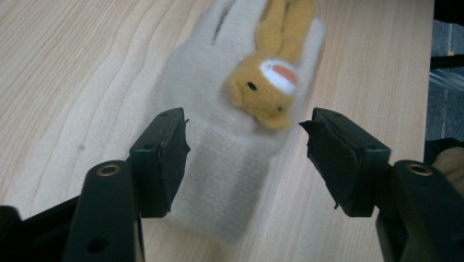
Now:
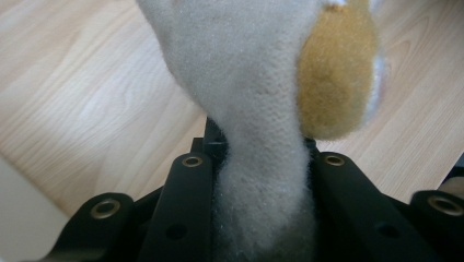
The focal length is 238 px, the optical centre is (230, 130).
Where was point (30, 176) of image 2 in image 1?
out of view
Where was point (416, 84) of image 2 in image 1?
[338, 71]
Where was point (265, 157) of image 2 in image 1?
moved
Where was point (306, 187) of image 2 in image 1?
moved
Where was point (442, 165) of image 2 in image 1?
[412, 154]
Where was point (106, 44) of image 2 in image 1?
out of view
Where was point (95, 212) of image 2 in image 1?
on the gripper
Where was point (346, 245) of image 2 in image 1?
on the gripper
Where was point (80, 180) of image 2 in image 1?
out of view
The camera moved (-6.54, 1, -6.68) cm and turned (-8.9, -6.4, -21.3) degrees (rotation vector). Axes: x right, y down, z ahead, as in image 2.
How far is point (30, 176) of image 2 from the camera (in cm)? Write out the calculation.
In image 1: out of view, so can't triangulate
Depth ≈ 19.1 cm
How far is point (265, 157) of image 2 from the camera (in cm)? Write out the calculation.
In image 1: it moved, so can't triangulate
Depth ≈ 7.2 cm
